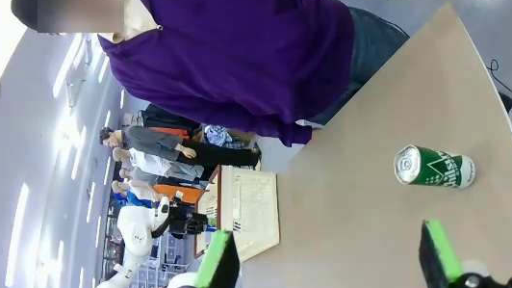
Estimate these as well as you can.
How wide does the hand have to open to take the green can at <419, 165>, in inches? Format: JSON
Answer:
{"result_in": 1.8}
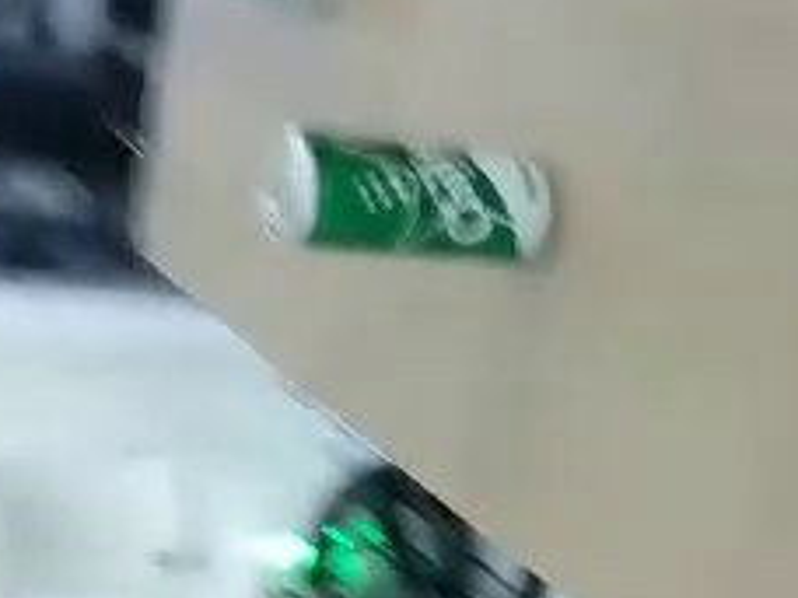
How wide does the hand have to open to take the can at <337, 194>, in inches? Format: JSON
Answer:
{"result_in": 1.9}
